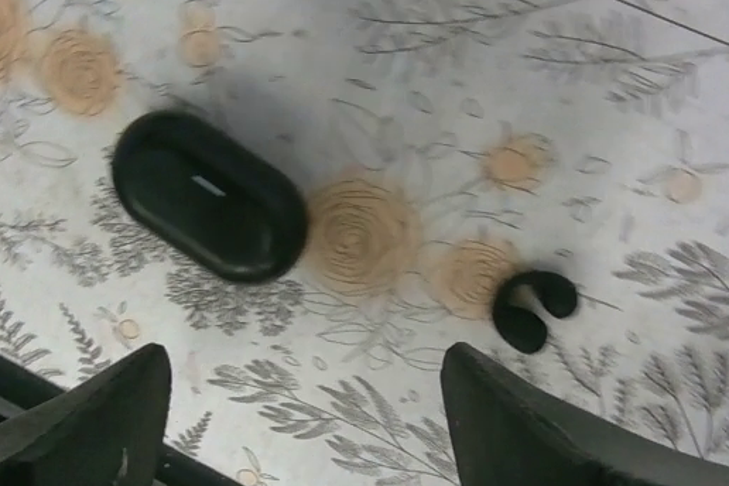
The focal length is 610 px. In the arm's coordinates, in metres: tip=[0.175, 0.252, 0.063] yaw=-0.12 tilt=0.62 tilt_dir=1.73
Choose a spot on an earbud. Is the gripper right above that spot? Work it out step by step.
Earbud: pixel (520, 325)
Where the gripper would land: (341, 287)
Error right in the image ~ 0.057 m
Error up in the image ~ -0.007 m
Image right, in the arm's axes = (cos(yaw), sin(yaw)) = (cos(-0.12), sin(-0.12)) = (0.993, -0.120)
Image up, in the arm's axes = (-sin(yaw), cos(yaw)) = (0.120, 0.993)
Move = error right * image right + error up * image up = 0.057 * (0.993, -0.120) + (-0.007) * (0.120, 0.993) = (0.056, -0.014) m
New position = tip + move = (0.175, 0.252) + (0.056, -0.014) = (0.231, 0.238) m
Distance to move = sqrt(0.056**2 + (-0.014)**2) = 0.058 m
Lined up (within 0.02 m)? 0.058 >= 0.02, so no
